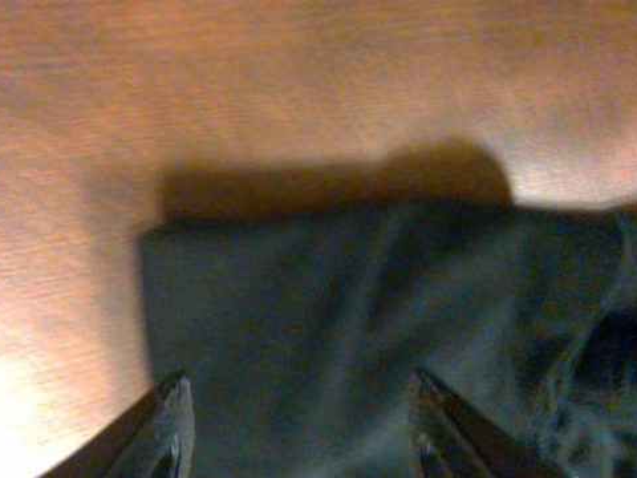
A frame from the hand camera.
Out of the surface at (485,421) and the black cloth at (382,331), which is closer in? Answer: The surface at (485,421).
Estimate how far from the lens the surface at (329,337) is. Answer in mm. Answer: Approximately 181 mm.
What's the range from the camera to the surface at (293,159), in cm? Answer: Approximately 15.7 cm.
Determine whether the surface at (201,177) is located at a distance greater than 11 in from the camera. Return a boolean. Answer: False
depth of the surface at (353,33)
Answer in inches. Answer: Approximately 5.8 in.
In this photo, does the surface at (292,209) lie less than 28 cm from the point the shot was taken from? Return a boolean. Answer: True
